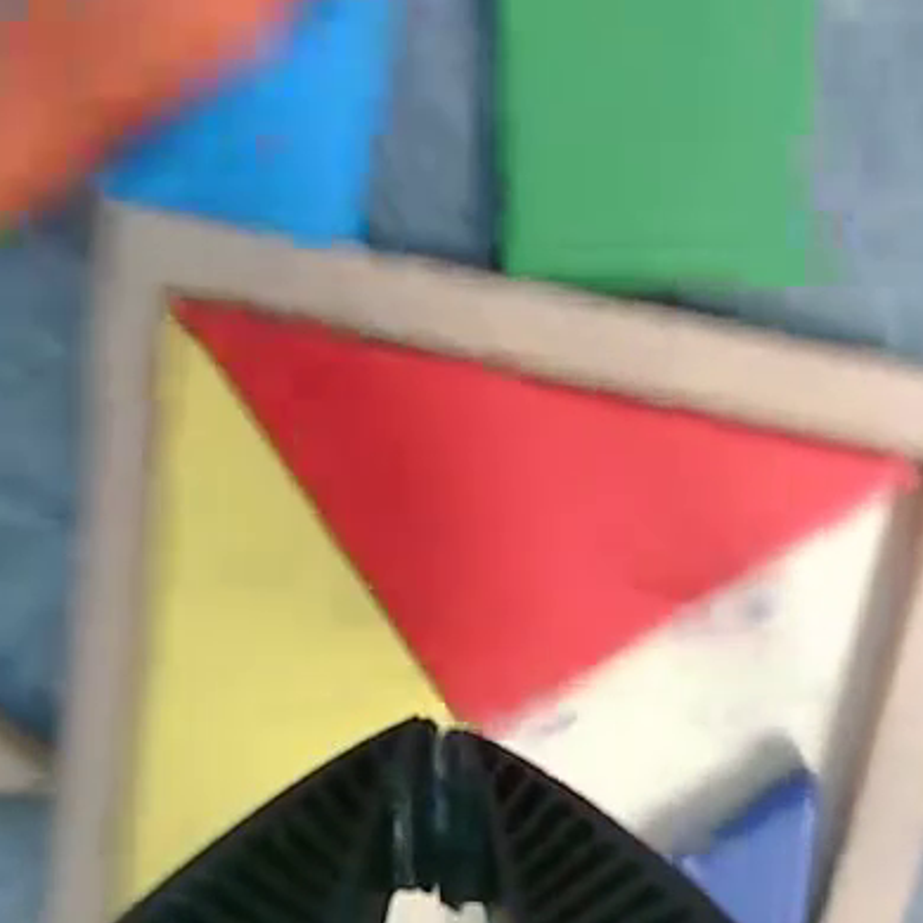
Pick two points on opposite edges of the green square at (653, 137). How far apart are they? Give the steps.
True span: about 3.6 cm
Edge pixels: (498, 137), (805, 137)
Span in pixels = 805 - 498 = 307 px
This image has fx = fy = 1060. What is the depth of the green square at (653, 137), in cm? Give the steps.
Distance = focal length * true span / span in pixels = 1060 * 3.6 / 307 = 12.4 cm
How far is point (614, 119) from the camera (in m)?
0.13
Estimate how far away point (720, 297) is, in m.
0.14
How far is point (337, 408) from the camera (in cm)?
13.9
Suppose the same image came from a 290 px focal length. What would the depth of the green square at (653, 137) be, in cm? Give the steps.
Distance = focal length * true span / span in pixels = 290 * 3.6 / 307 = 3.4 cm
